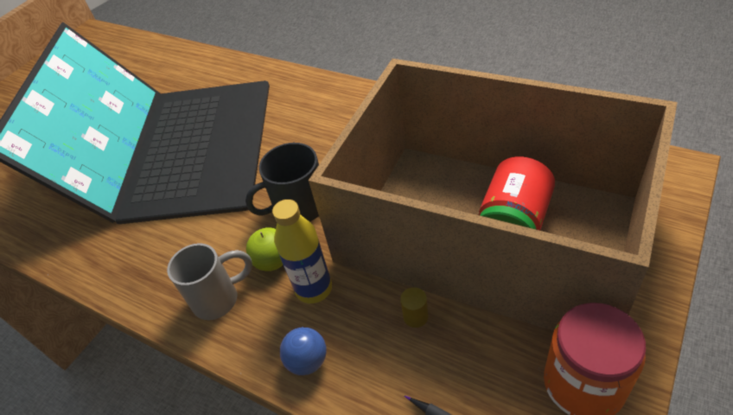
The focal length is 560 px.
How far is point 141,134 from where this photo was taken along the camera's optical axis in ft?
3.392

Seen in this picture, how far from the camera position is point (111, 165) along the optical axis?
947 mm

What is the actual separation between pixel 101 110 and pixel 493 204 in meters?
0.696

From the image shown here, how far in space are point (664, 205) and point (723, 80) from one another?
1.668 m

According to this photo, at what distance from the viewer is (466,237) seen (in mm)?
630

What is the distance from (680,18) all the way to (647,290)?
215.6cm

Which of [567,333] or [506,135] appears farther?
[506,135]

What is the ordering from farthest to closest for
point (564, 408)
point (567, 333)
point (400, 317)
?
point (400, 317) → point (564, 408) → point (567, 333)

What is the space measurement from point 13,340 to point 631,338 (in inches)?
71.95

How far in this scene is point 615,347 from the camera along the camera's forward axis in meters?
0.555

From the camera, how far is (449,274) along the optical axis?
0.701 m

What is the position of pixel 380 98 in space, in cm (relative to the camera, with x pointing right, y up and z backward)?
(2.0, 15.3, -79.5)

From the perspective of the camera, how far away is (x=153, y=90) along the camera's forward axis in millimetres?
1113

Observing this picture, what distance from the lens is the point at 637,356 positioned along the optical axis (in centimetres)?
54.6

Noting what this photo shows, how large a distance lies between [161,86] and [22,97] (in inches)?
12.61

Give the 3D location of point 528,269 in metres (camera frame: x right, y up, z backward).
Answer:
(0.180, -0.069, -0.624)

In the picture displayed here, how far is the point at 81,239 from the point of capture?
0.903 m

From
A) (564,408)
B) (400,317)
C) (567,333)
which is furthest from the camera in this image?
(400,317)

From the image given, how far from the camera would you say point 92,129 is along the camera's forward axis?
0.950 meters

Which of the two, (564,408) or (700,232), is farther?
(700,232)

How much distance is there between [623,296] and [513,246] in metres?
0.123

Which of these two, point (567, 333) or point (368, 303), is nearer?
point (567, 333)

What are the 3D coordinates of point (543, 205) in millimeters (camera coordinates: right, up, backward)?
(234, 3, -745)
